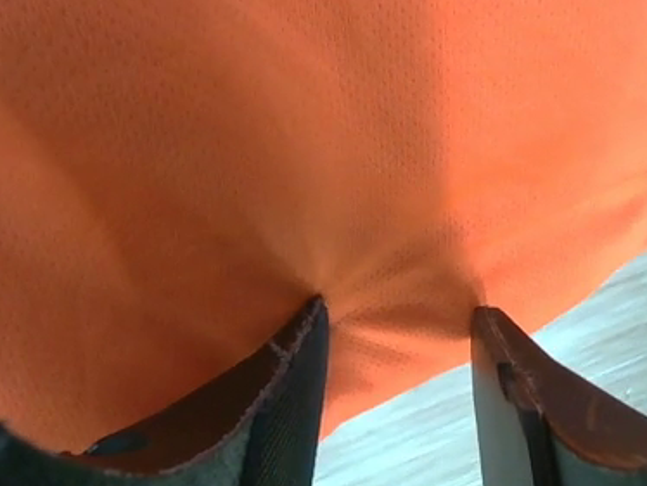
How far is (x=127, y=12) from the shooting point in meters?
0.103

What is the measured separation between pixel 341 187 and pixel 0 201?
57 millimetres

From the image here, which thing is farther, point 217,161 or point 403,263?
point 403,263

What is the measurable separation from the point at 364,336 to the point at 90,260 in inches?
2.48

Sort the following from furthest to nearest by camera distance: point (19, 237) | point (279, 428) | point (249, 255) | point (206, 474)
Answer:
point (249, 255) → point (19, 237) → point (279, 428) → point (206, 474)

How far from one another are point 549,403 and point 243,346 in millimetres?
76

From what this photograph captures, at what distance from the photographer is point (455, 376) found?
19.8cm

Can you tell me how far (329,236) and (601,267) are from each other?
0.288ft

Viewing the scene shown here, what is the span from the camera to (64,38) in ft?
0.335

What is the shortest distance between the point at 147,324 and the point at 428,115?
0.067 meters

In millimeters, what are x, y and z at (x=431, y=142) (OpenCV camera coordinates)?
(21, -20, 133)

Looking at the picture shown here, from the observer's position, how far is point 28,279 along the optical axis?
0.392 ft

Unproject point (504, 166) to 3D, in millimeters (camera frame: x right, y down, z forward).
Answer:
(39, -16, 144)

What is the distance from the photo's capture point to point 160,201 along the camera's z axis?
0.122 meters

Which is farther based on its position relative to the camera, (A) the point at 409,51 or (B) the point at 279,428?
(A) the point at 409,51

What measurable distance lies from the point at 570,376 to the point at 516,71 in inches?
2.48

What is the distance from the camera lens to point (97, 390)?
0.450ft

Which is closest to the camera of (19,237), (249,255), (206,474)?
(206,474)

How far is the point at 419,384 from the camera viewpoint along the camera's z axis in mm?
194

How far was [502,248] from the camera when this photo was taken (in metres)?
0.159

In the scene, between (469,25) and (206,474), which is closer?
(206,474)

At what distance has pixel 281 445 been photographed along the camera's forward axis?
9.6cm

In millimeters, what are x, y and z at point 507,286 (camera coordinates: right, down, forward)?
(47, 11, 169)
